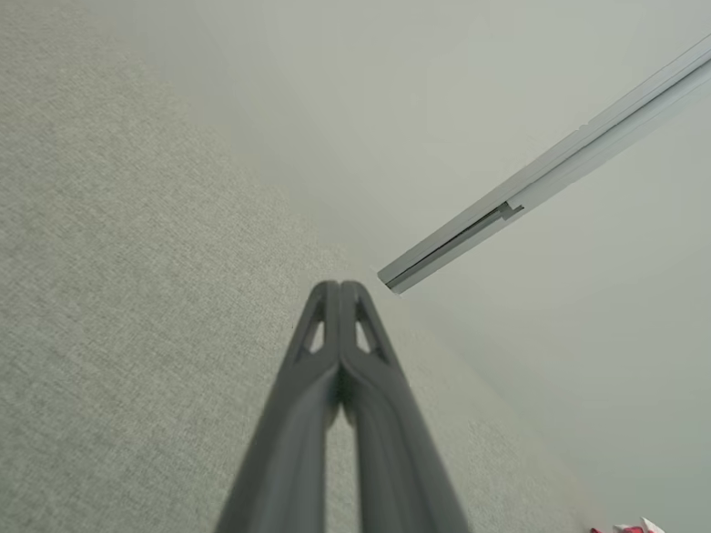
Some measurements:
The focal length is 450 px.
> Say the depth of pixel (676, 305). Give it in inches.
30.8 in
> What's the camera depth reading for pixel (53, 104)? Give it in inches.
9.8 in
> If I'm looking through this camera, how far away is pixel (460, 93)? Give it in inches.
25.4 in
